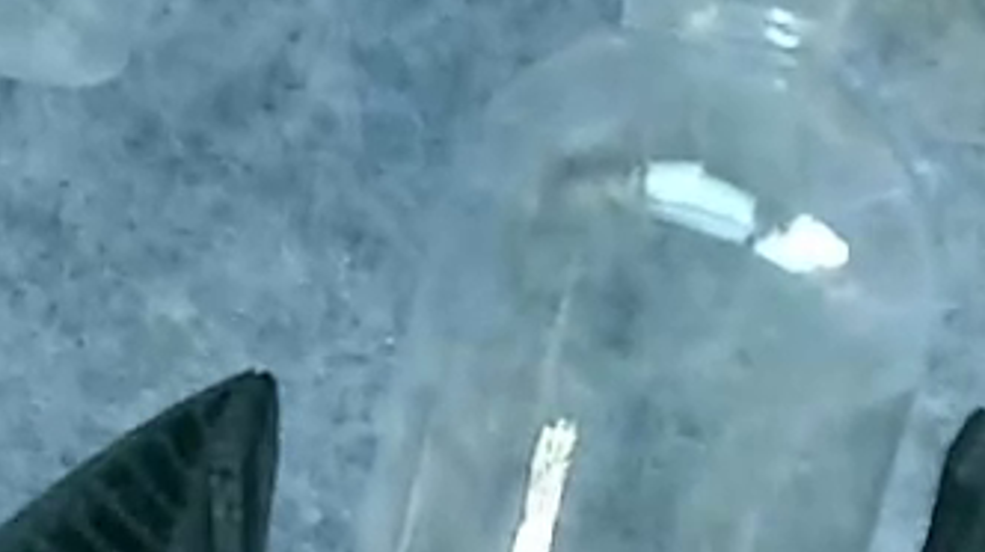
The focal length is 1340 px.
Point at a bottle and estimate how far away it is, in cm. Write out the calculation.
Position in the image: (663, 357)
Edge pixels: (409, 332), (889, 468)
Span in pixels = √((889 - 409)² + (468 - 332)²) = 499 px
Physical span ≈ 4.9 cm
Depth = focal length × physical span / span in pixels = 1340 × 4.9 / 499 = 13.2 cm
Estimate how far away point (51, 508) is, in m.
0.10
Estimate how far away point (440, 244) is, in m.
0.13
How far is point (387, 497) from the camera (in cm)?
13.8
